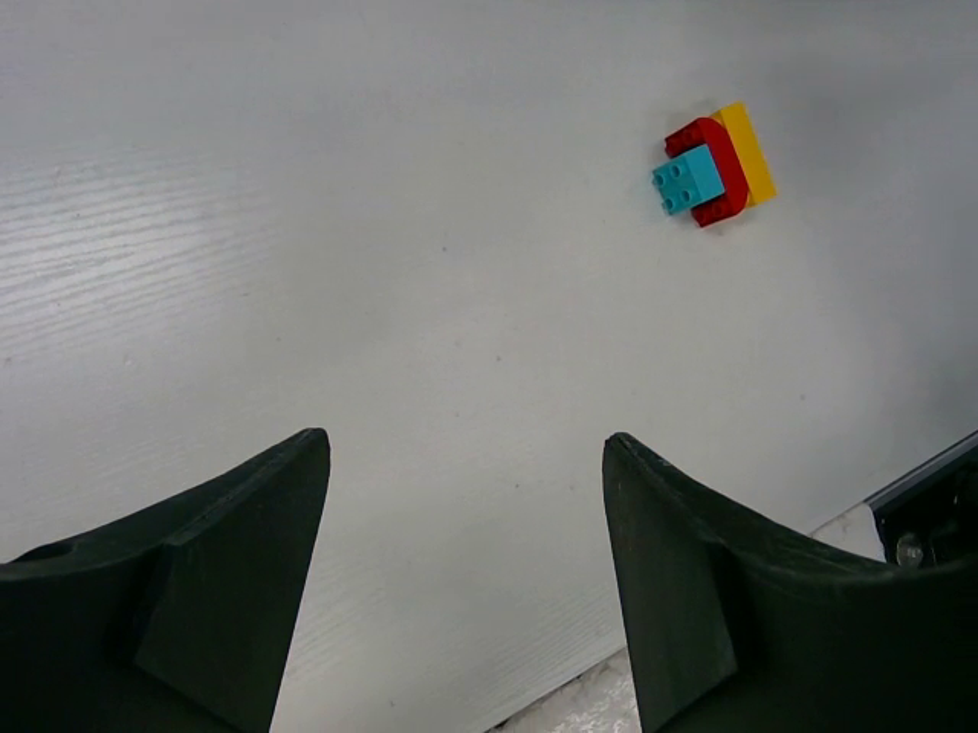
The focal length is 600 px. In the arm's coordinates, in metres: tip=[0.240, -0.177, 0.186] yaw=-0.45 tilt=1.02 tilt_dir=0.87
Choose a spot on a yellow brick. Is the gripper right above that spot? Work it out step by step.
Yellow brick: at (735, 118)
Going straight down, the gripper lands at: (347, 433)
Offset right in the image ≈ 0.223 m
Offset up in the image ≈ 0.193 m
Image right, in the arm's axes = (cos(yaw), sin(yaw)) = (cos(-0.45), sin(-0.45)) = (0.900, -0.435)
Image up, in the arm's axes = (-sin(yaw), cos(yaw)) = (0.435, 0.900)
Move = offset right · image right + offset up · image up = 0.223 · (0.900, -0.435) + 0.193 · (0.435, 0.900) = (0.285, 0.077) m
New position = tip + move = (0.240, -0.177) + (0.285, 0.077) = (0.525, -0.100) m
Length of the move = √(0.285² + 0.077²) = 0.295 m
Lined up (within 0.02 m)? 0.295 ≥ 0.02, so no
